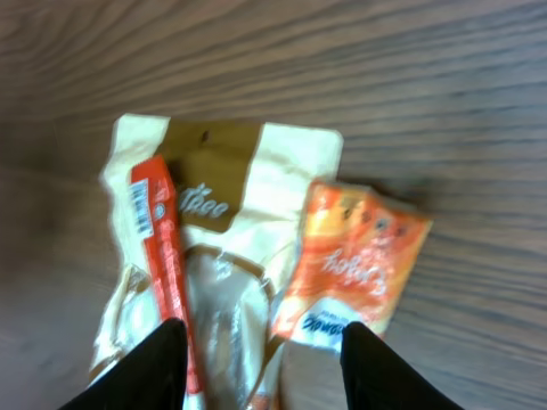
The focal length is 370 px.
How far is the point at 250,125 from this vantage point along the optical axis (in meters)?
0.205

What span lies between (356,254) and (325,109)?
0.077 meters

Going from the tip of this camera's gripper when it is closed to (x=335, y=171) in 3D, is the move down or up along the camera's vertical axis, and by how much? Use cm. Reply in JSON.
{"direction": "up", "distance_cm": 5.1}

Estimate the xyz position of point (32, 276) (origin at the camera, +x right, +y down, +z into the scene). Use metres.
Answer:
(-0.214, 0.063, 0.323)

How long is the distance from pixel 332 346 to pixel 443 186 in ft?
0.291

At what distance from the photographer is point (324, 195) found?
15.7cm

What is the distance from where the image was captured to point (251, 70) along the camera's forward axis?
205mm

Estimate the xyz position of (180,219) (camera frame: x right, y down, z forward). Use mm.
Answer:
(-51, 8, 201)

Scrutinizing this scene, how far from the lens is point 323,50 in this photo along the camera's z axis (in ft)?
0.610

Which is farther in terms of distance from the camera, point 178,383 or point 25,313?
point 25,313

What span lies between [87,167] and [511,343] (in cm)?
28.3

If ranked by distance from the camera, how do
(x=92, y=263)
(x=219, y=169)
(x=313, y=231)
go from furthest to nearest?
(x=92, y=263) → (x=219, y=169) → (x=313, y=231)

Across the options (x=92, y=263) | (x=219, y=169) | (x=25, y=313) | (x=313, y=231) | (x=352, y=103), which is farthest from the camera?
(x=25, y=313)

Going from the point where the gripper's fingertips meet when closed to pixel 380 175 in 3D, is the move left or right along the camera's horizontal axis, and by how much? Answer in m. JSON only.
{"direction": "right", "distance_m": 0.053}

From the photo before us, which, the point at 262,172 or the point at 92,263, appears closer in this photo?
the point at 262,172

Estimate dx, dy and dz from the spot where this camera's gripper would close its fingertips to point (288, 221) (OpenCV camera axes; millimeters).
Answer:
(9, -26, 92)

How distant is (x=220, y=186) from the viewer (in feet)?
0.664

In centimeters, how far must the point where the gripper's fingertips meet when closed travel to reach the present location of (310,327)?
7.9

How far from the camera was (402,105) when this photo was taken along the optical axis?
0.172m

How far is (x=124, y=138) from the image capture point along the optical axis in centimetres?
24.9

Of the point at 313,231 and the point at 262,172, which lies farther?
the point at 262,172

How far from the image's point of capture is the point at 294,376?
0.215m

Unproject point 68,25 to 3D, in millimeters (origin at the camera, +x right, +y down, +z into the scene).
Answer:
(-151, -132, 267)

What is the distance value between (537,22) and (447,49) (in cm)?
3.3

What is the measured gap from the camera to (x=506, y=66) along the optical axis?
0.153 meters

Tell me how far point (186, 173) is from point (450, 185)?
13.8 centimetres

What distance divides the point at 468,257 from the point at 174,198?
0.147m
